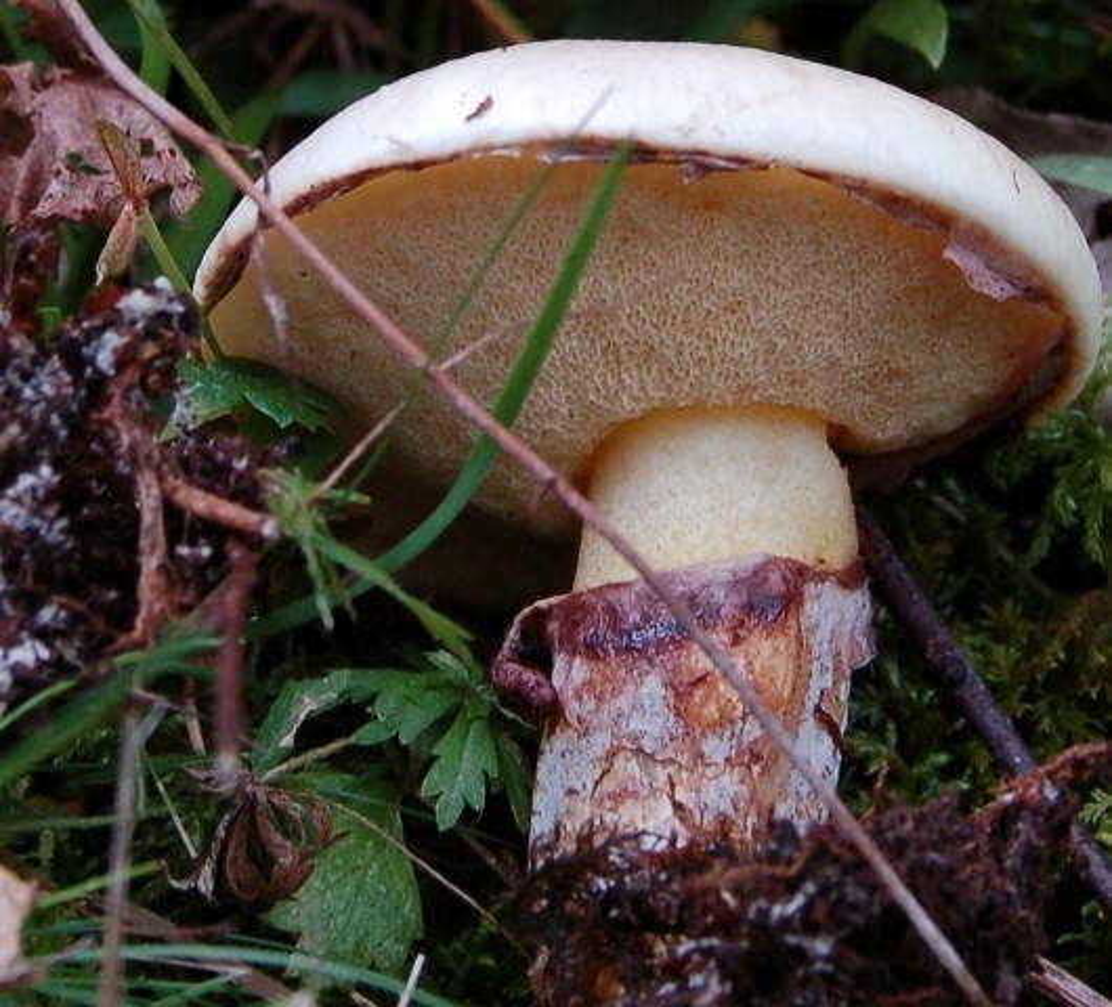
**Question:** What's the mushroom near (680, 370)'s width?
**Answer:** 3.1 inches.

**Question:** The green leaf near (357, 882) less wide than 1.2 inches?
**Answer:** Yes.

